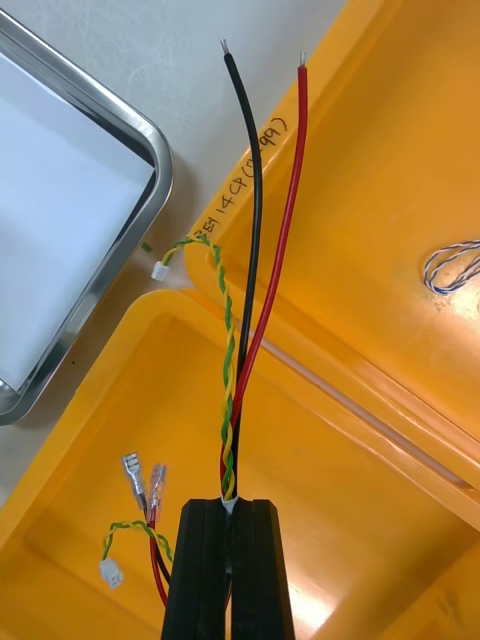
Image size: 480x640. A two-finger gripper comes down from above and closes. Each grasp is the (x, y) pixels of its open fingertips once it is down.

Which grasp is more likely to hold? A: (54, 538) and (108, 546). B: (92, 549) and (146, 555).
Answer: B

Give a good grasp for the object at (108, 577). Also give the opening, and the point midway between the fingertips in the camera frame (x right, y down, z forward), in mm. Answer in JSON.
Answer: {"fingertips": [[107, 515], [132, 585]], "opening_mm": 71, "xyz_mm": [-96, 200, 337]}

